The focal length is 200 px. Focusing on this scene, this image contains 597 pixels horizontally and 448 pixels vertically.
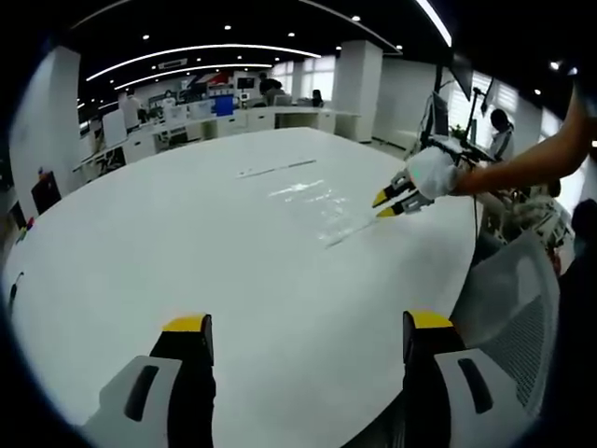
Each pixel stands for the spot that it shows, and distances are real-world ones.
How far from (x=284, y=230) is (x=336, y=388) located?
0.902 ft

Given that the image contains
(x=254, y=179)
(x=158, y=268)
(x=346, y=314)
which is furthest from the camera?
(x=254, y=179)

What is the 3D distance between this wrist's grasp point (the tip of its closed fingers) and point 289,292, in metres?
0.142

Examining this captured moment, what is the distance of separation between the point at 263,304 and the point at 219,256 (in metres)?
0.117

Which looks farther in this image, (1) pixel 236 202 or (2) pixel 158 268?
(1) pixel 236 202

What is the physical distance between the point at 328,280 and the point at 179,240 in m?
0.277

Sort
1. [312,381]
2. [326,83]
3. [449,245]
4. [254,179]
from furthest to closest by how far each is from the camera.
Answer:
[326,83] > [254,179] > [449,245] > [312,381]

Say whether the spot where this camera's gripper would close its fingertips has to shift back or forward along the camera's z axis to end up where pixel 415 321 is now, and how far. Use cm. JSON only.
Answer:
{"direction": "back", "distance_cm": 4.1}

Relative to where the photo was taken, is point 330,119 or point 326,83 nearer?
point 330,119

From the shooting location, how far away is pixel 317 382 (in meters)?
0.162

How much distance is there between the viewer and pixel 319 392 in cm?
15.2

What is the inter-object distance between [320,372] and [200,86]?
6.566 m

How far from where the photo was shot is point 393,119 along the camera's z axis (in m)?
4.072

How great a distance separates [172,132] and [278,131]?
3.627 meters

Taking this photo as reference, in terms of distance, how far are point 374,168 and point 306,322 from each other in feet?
2.024

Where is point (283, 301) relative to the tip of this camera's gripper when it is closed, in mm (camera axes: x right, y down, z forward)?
(-25, 50, 122)

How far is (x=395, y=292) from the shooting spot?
0.263 metres

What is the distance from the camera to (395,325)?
0.719ft

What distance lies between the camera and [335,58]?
4.015m

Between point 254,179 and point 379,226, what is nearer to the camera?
point 379,226

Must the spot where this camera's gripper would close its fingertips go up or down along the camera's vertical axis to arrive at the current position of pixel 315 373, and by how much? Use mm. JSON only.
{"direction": "down", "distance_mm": 111}

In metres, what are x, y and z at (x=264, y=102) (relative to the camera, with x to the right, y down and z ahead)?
(-0.816, -2.500, 3.435)

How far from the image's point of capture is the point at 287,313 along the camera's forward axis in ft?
0.763

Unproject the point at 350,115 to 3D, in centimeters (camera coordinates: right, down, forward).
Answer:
(97.8, -233.6, 369.6)

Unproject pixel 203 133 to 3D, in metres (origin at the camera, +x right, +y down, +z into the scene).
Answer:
(-1.601, -1.446, 2.626)

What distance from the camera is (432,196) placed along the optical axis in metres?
0.262

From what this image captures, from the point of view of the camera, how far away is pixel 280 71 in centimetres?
549.2
